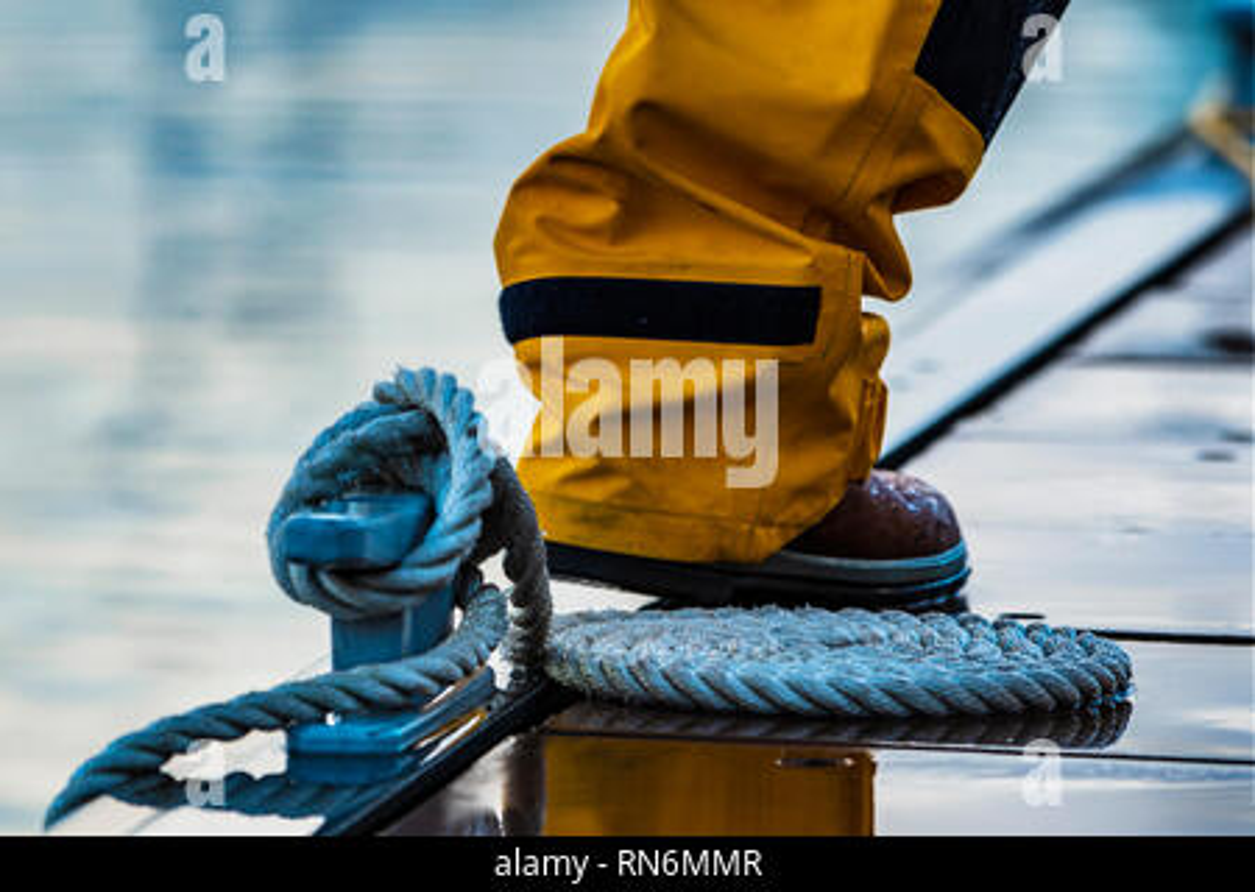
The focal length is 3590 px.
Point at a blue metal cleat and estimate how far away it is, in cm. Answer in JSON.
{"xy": [377, 634], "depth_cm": 225.5}
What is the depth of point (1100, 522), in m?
3.002
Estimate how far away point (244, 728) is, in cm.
219.7
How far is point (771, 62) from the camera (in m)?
2.563
